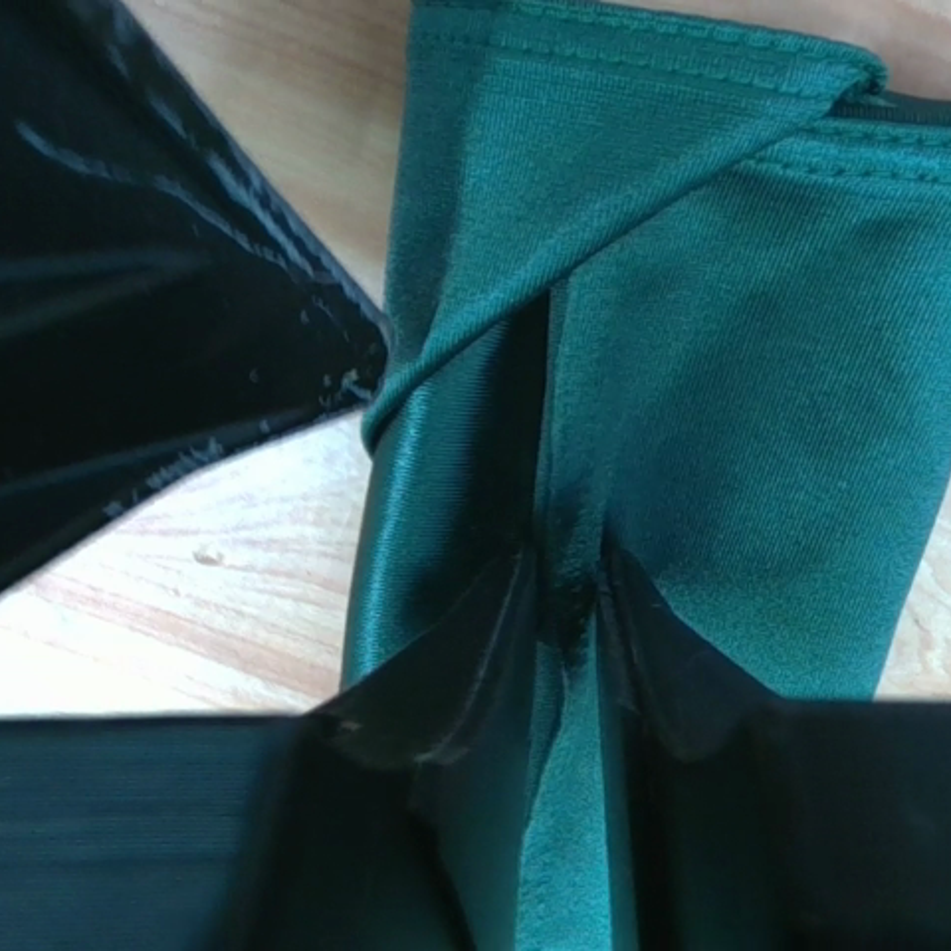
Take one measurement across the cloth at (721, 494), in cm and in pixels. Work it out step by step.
Real size ≈ 9.1 cm
Edge pixels: (373, 453), (932, 519)
Size in pixels = √((932 - 373)² + (519 - 453)²) = 563 px
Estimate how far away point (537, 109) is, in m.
0.112
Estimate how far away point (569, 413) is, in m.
0.128
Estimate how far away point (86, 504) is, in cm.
7.7
